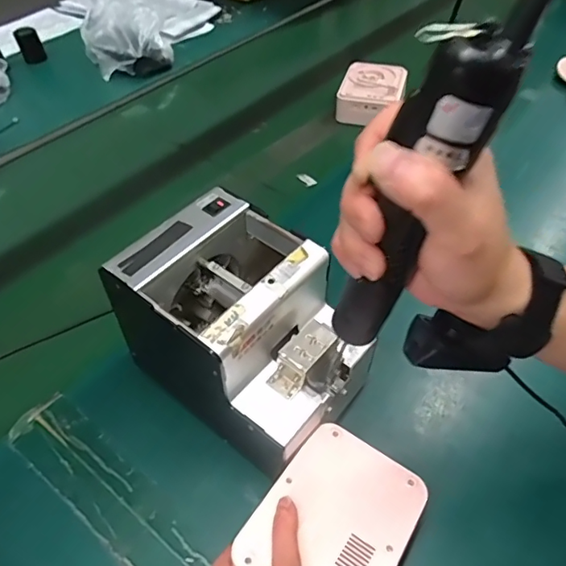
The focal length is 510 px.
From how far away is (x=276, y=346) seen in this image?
412 mm

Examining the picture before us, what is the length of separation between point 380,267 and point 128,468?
0.29m

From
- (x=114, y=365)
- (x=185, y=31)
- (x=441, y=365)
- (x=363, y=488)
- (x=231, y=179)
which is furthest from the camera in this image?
(x=185, y=31)

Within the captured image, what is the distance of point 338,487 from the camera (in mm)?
374

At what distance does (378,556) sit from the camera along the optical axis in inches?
13.29

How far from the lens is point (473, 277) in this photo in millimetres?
245

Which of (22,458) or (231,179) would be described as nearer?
(22,458)

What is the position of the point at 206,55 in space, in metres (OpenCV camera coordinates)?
(-0.146, -0.437, 0.982)

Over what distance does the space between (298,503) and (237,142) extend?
1.822 feet

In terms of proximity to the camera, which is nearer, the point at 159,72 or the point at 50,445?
the point at 50,445

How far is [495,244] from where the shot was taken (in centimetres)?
23.8

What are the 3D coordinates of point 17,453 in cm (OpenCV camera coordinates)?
(-22.4, 14.4, 44.4)

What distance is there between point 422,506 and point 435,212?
9.68 inches

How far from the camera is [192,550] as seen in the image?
0.39m

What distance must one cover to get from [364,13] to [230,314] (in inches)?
46.93

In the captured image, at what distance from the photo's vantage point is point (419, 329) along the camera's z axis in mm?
333

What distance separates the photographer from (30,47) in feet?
3.10

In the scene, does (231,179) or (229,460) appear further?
(231,179)

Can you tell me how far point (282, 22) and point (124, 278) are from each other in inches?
45.25

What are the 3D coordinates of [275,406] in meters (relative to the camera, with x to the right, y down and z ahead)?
(-0.005, 0.092, 0.382)

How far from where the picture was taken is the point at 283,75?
1.40 m

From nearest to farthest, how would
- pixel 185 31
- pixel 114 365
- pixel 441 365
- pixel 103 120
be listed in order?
pixel 441 365
pixel 114 365
pixel 103 120
pixel 185 31

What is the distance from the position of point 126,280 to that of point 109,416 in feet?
0.51
